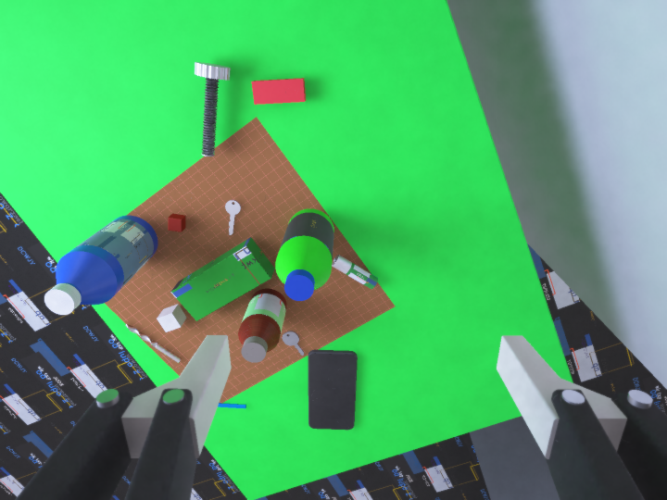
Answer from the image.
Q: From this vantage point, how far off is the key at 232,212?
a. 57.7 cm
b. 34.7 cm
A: a. 57.7 cm
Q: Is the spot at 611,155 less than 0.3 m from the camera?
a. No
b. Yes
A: a. No
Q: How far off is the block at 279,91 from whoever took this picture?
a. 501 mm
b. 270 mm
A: a. 501 mm
